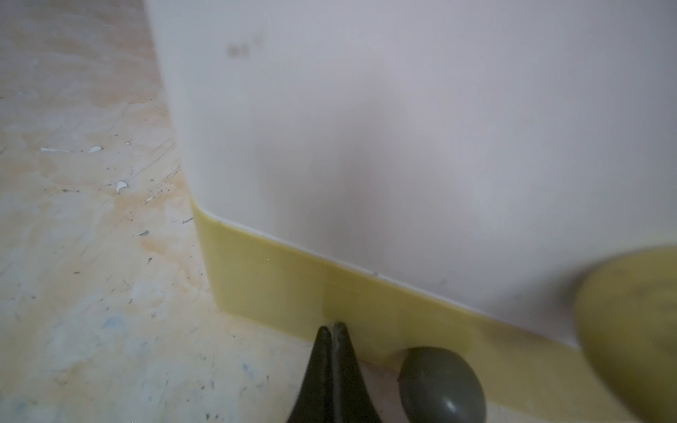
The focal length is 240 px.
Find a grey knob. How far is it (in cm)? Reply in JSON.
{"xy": [440, 385], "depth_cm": 8.7}
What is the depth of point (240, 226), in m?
0.075
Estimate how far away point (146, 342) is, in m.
0.102
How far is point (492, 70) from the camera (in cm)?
3.8
